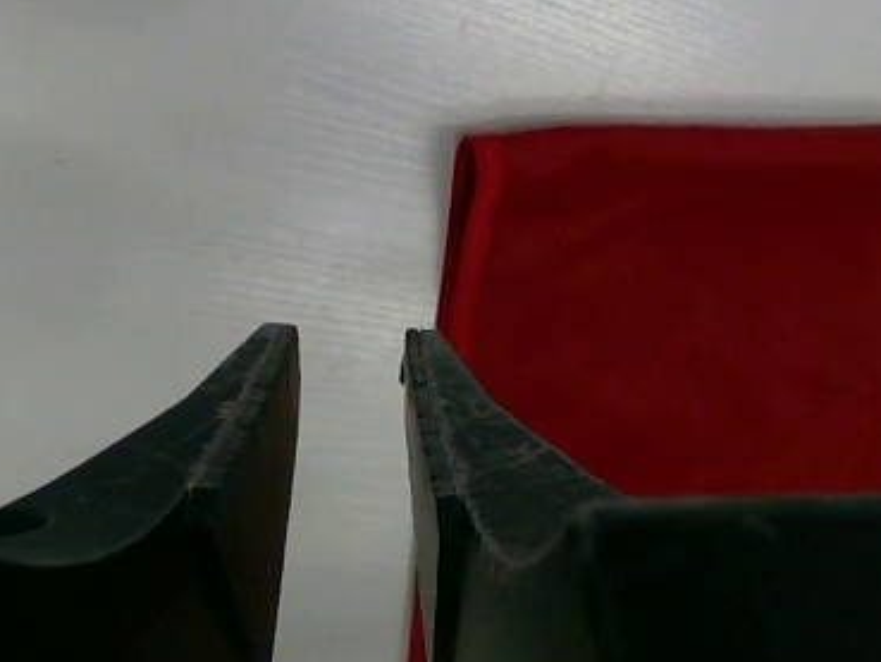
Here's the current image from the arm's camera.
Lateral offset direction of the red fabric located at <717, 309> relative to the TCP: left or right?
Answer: Right.
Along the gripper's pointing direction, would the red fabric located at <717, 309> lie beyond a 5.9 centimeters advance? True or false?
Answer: True.
